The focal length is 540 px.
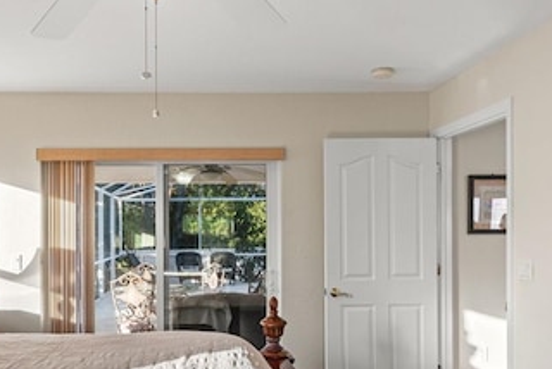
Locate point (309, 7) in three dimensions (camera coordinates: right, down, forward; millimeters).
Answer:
(139, -822, 2681)

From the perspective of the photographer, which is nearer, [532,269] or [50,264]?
[532,269]

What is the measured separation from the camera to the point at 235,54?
128 inches

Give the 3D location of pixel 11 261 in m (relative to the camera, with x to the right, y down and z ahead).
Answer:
(-1.96, 0.56, 3.68)

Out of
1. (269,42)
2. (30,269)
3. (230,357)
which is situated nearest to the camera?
(230,357)

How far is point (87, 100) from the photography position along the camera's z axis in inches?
154

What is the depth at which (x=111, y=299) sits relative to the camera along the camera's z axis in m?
4.01

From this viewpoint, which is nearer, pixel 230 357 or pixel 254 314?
pixel 230 357

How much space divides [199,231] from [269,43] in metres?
1.61

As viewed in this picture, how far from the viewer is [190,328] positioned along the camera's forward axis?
13.1 ft

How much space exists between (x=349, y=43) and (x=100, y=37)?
1383 mm

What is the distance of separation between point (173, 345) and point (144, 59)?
73.2 inches

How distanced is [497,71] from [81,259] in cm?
302

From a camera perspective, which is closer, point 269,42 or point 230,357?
point 230,357

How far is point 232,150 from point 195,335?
1.92 meters

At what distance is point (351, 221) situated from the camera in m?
4.04

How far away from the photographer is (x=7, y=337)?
227cm

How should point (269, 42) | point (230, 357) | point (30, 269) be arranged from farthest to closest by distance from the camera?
point (30, 269)
point (269, 42)
point (230, 357)

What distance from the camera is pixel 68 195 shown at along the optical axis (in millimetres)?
3833

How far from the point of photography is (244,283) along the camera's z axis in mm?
4139

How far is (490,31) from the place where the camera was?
3173 mm

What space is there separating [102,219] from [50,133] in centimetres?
75

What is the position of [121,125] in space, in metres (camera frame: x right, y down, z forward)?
(-1.16, -0.44, 3.93)
